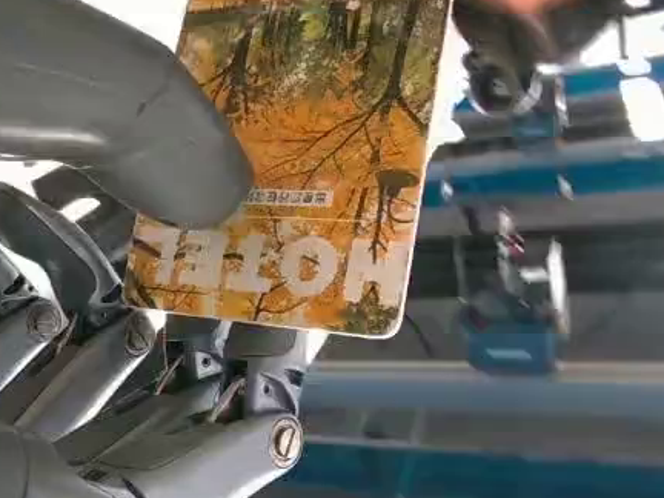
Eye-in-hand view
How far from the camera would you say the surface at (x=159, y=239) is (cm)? 13.5 centimeters
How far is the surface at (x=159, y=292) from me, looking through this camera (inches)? 5.2 inches
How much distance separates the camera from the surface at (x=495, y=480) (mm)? 2025 millimeters
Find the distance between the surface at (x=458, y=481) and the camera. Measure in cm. 207.1 centimeters
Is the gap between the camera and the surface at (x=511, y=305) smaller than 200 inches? yes
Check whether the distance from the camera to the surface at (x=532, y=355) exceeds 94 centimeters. yes
